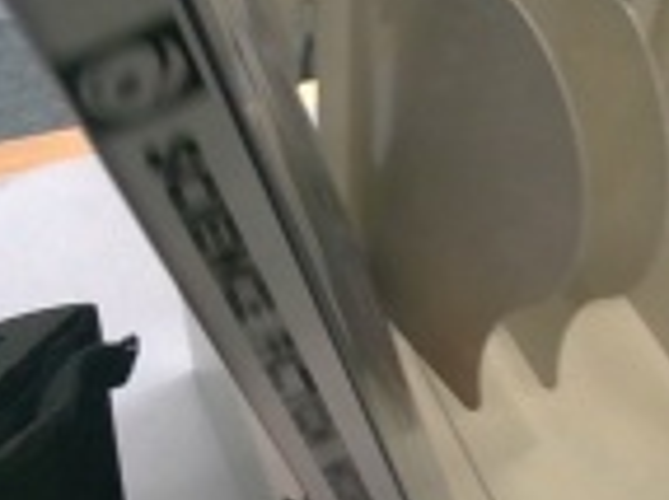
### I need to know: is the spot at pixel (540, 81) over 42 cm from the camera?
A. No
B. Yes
A

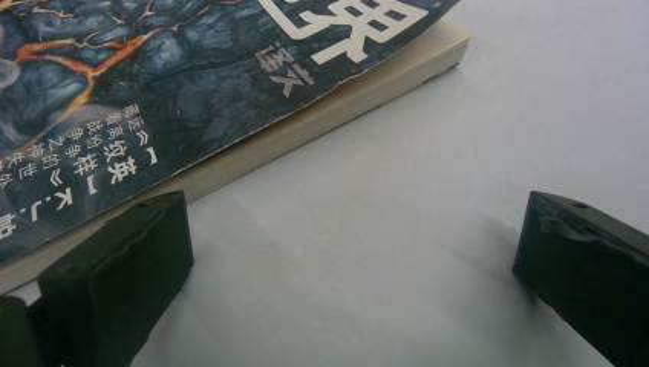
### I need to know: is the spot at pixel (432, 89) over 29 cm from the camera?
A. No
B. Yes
A

